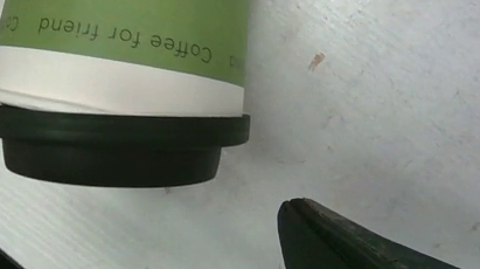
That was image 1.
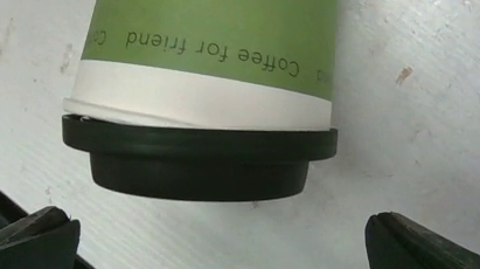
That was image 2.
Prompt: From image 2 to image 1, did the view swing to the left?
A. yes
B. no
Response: B. no

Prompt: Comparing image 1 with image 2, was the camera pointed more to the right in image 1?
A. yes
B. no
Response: A. yes

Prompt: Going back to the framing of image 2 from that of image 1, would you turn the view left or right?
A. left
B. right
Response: A. left

